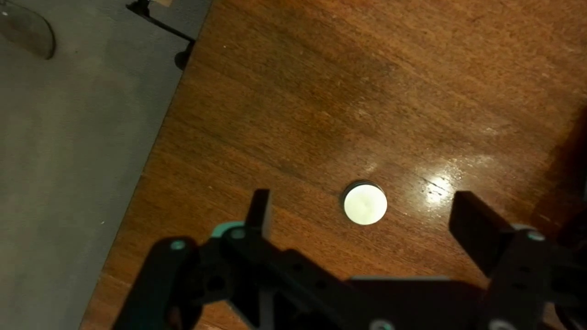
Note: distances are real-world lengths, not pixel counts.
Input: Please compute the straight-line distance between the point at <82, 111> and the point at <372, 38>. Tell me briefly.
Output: Estimated: 1.180m.
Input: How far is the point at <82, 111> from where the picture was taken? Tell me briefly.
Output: Depth: 1.165m.
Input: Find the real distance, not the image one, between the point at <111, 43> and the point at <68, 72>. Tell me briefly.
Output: Straight line: 0.186m.
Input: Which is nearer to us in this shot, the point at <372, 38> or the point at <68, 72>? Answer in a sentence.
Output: The point at <372, 38> is closer to the camera.
